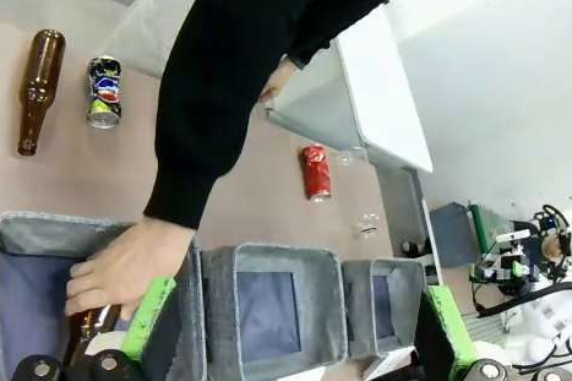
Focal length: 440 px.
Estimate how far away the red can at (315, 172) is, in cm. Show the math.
Real size: about 11.9 cm
Endpoints: (312, 146), (319, 200)
Size in the image = sqrt((319 - 312)^2 + (200 - 146)^2) = 54 px
Depth = focal length * real size / size in the image = 440 * 11.9 / 54 = 97.0 cm
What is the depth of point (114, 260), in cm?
46.2
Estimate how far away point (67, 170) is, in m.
0.576
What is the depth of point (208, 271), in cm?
63.0
